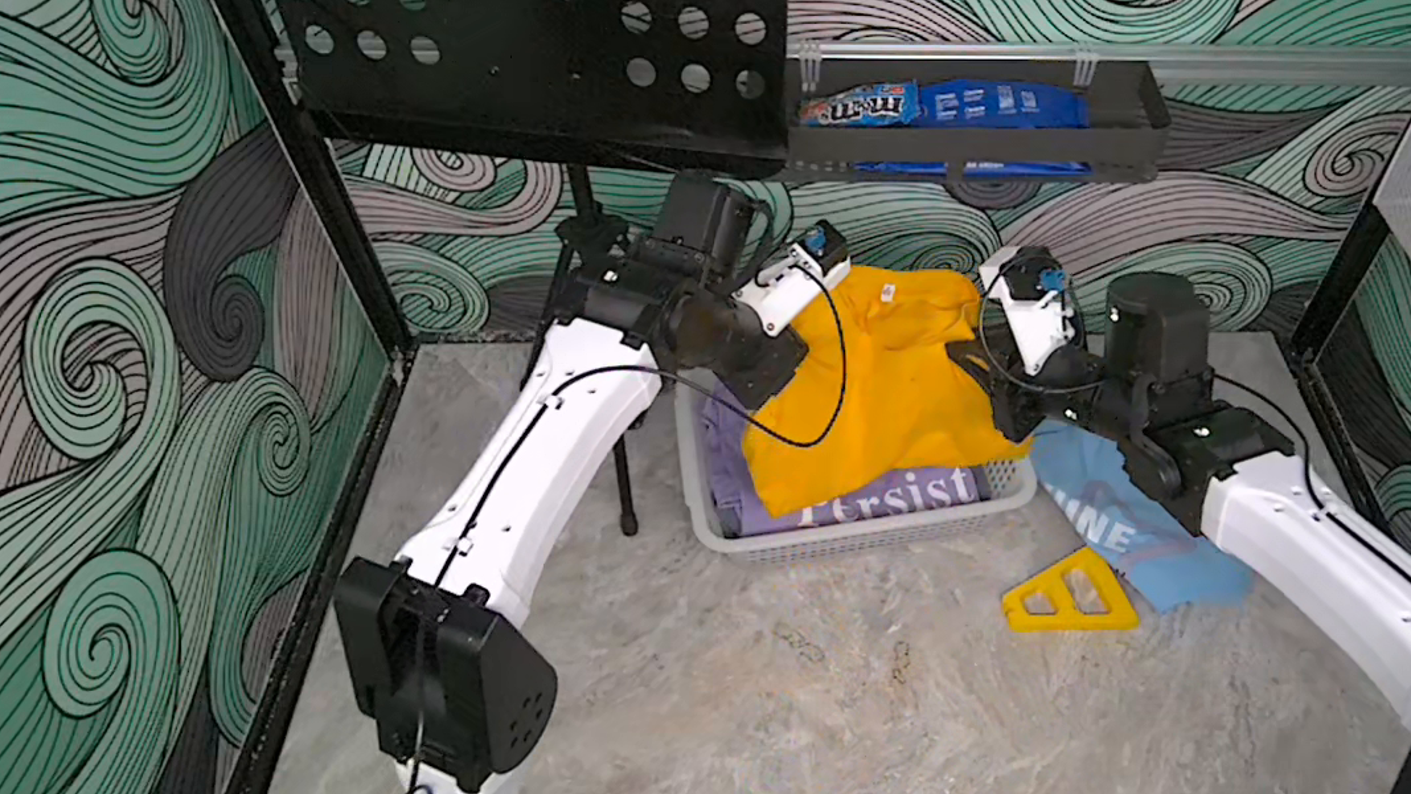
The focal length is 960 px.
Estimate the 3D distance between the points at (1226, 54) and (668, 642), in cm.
82.1
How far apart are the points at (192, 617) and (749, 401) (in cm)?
56.3
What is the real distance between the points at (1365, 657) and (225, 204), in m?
1.012
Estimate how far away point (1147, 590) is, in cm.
98.0
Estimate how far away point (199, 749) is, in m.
0.881
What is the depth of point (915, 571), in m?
1.017
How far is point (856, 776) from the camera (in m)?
0.886
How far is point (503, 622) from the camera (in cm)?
49.3
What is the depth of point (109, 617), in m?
0.764
